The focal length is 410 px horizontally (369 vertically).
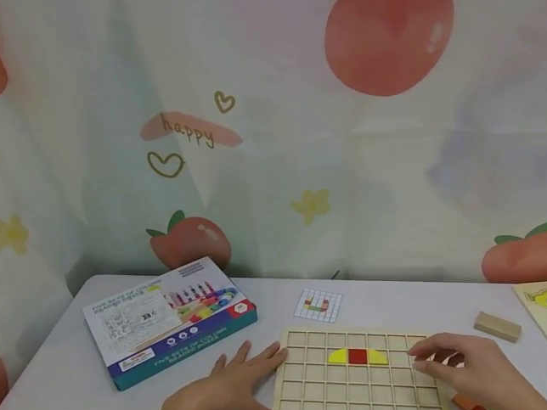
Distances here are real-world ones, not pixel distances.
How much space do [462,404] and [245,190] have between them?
0.445 metres

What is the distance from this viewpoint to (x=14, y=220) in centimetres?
63.7

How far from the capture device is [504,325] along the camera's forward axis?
576mm

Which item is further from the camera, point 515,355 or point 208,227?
point 208,227

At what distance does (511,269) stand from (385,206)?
26.5 cm

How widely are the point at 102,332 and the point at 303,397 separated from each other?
31.4 centimetres

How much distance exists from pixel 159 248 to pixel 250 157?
0.915 ft

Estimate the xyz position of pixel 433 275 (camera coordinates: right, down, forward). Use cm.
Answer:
(28.6, 14.1, 71.2)

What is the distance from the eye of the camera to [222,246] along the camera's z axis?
0.740m

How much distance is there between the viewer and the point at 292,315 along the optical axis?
2.102 ft

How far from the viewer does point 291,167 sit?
59.4 cm

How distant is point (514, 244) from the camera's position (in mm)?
645

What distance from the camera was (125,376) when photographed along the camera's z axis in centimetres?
54.8

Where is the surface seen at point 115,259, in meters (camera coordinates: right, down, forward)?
(-0.290, 0.113, 0.764)

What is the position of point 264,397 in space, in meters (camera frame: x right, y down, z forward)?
(-0.013, 0.281, 0.516)

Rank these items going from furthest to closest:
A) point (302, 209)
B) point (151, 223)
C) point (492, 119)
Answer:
point (151, 223) → point (302, 209) → point (492, 119)

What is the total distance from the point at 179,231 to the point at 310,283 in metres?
0.250

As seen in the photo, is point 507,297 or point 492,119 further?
point 507,297

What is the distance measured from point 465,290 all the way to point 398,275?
0.377 feet

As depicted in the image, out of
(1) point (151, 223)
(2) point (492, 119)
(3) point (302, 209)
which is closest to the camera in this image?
(2) point (492, 119)

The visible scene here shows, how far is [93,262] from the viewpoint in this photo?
0.776 metres

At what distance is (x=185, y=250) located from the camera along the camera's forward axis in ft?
2.441

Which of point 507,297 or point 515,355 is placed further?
point 507,297
